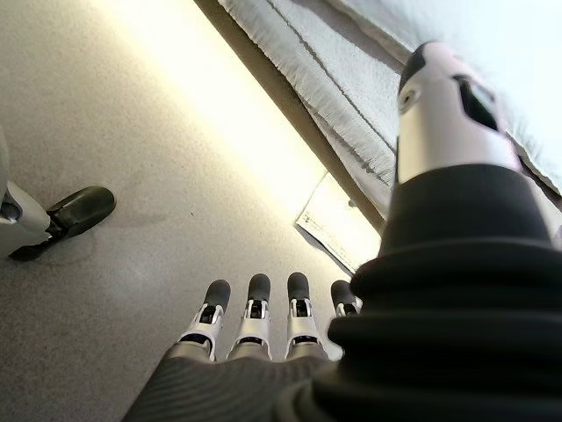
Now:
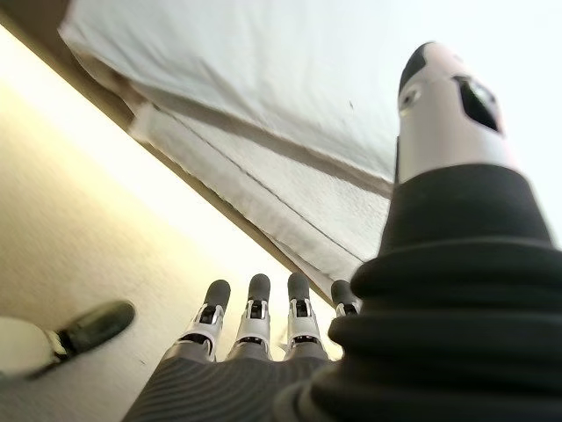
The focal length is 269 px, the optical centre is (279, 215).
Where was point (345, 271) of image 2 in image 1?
[365, 146]
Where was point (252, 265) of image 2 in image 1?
[278, 156]
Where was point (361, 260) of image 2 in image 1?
[380, 136]
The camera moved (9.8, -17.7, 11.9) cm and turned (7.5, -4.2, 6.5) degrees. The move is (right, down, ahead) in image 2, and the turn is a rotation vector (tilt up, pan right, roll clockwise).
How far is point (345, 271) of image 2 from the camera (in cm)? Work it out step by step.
In image 1: (365, 146)
Lens distortion: small
Corrected for the turn = (365, 146) rotated by (-7.5, 4.2, -6.5) degrees = (378, 171)
Shift in y = 171 - 271 = -100 px
Pixels from centre = 171 - 215 = -44 px
Depth = (focal length × move down - pixels from centre × move ahead) / shift = (269 × (-17.7) - (-44) × 11.9) / (-100) = (-4761.3 - (-523.6)) / (-100) = -4237.7 / (-100) = 42.4 cm
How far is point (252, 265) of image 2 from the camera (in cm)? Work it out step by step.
In image 1: (278, 156)
Lens distortion: small
Corrected for the turn = (278, 156) rotated by (-7.5, 4.2, -6.5) degrees = (293, 191)
Shift in y = 191 - 265 = -74 px
Pixels from centre = 191 - 215 = -24 px
Depth = (focal length × move down - pixels from centre × move ahead) / shift = (269 × (-17.7) - (-24) × 11.9) / (-74) = (-4761.3 - (-285.6)) / (-74) = -4475.7 / (-74) = 60.5 cm
